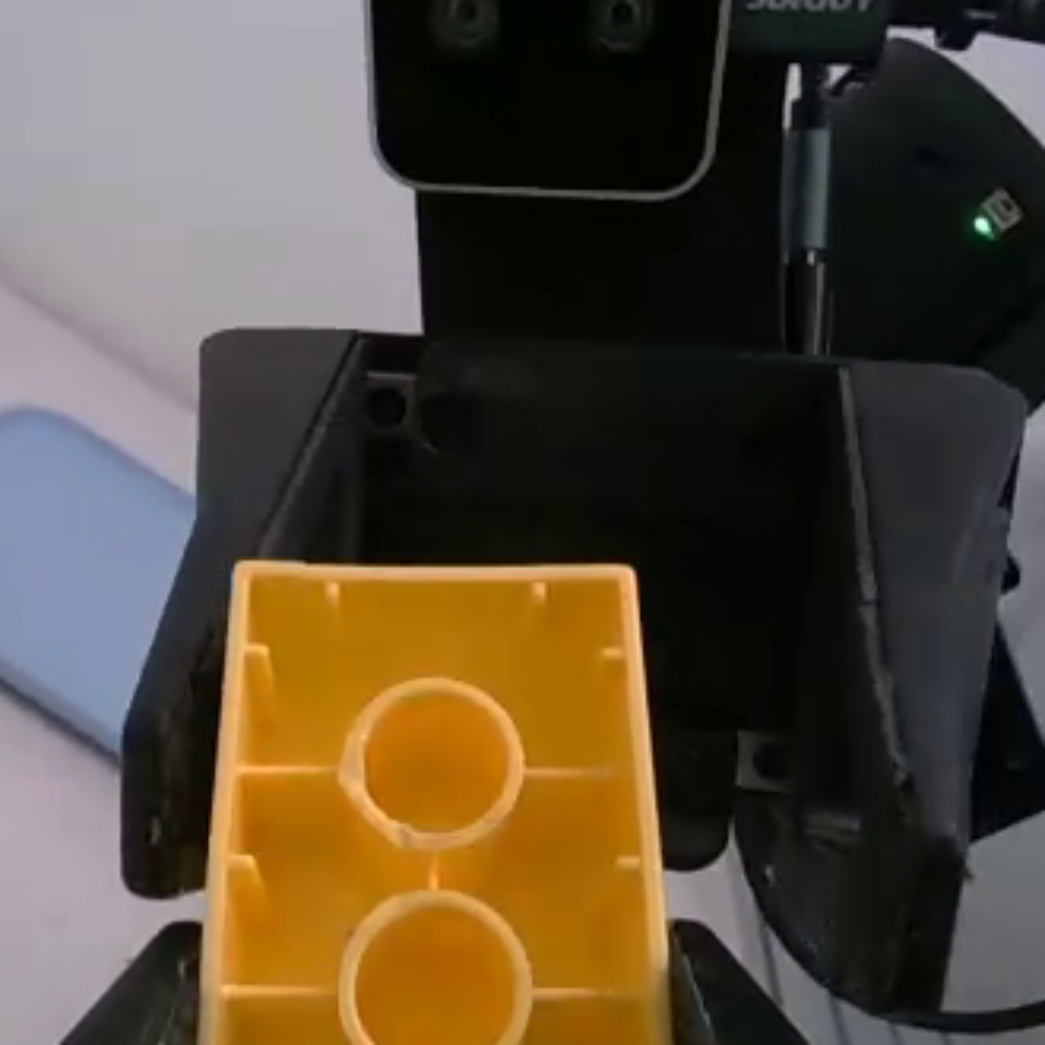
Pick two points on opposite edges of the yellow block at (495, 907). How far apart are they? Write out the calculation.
True size ≈ 3.1 cm
Edge pixels: (210, 907), (663, 907)
Size in the image = 663 - 210 = 453 px
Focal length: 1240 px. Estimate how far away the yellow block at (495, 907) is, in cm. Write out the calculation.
Distance from the camera = focal length · true size / size in the image = 1240 · 3.1 / 453 = 8.5 cm
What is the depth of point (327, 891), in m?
0.090
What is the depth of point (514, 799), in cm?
8.8
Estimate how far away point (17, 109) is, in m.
0.848
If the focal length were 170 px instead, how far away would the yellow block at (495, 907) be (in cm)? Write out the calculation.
Distance from the camera = focal length · true size / size in the image = 170 · 3.1 / 453 = 1.2 cm
